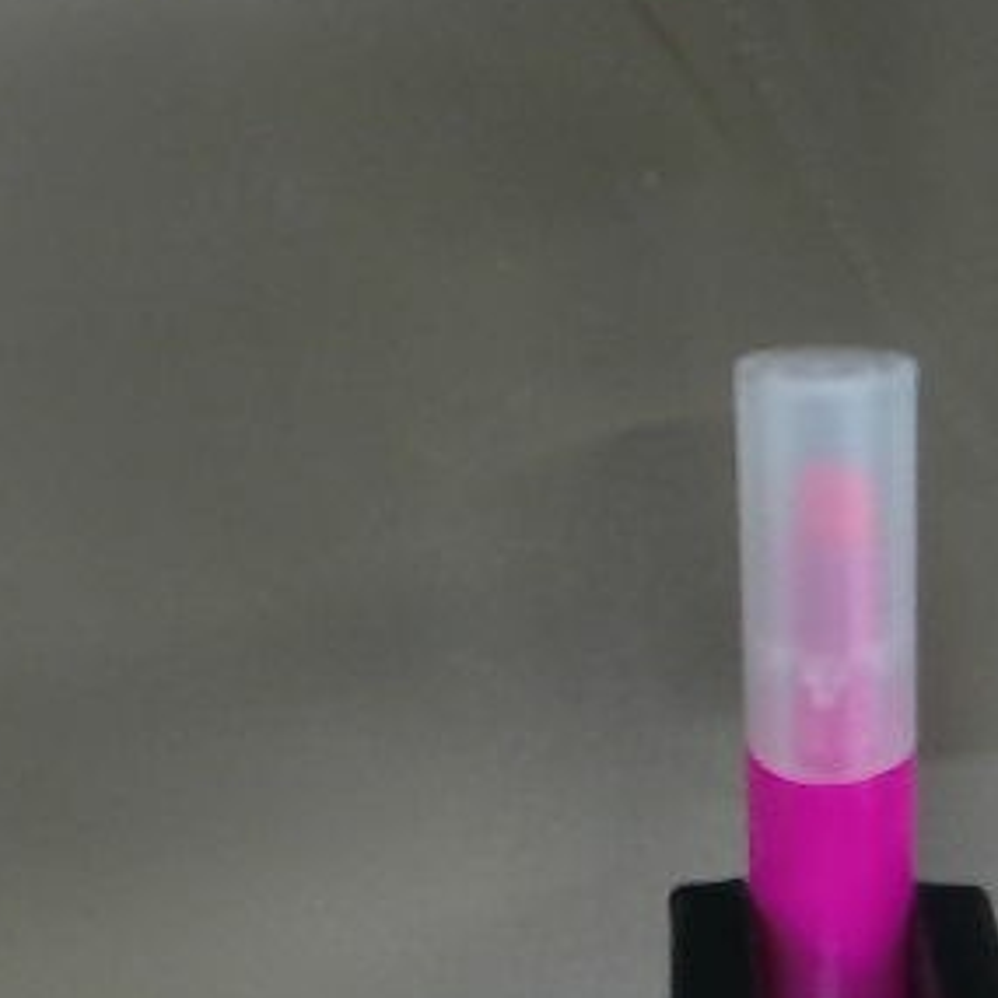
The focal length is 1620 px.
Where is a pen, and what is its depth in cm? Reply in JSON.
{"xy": [828, 414], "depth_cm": 13.9}
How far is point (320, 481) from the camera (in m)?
0.174
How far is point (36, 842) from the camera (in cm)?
18.7
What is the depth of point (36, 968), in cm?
19.1
